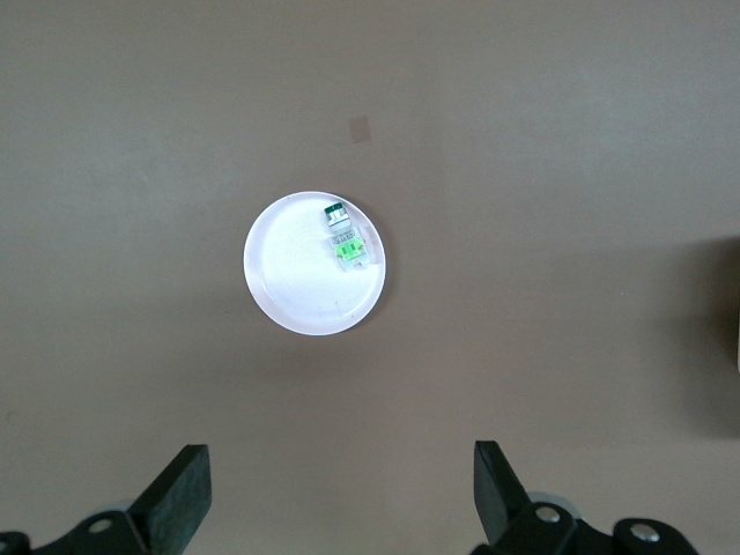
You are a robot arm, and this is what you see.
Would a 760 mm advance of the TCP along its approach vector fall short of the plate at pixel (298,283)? no
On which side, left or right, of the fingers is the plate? left
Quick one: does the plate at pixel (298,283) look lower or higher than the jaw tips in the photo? higher
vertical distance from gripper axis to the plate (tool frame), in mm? up by 23
